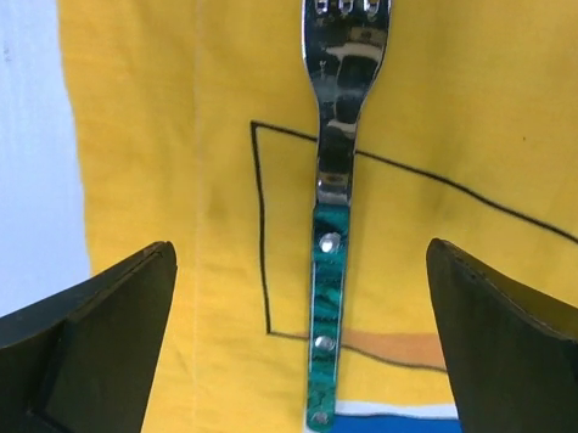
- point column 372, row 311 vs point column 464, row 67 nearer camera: point column 464, row 67
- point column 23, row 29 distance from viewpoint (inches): 5.7
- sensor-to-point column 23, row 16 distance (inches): 5.6
